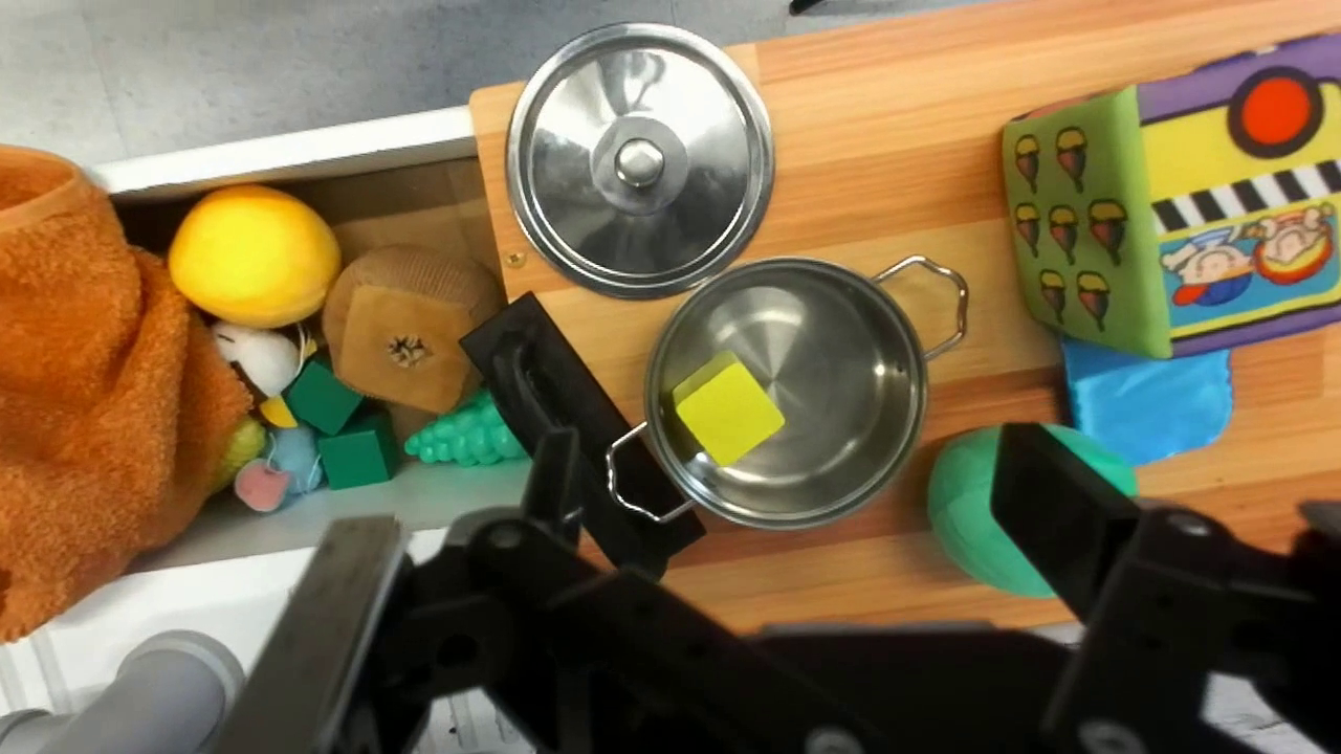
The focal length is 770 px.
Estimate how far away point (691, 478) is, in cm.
29.8
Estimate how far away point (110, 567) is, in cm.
29.9
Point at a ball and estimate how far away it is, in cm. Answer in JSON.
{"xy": [965, 513], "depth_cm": 29.2}
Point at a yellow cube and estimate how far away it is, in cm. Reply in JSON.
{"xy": [729, 409], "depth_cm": 29.3}
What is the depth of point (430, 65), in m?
0.833
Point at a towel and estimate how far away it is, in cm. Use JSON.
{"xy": [99, 397], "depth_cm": 30.8}
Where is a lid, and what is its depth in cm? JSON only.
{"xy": [655, 193], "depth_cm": 30.0}
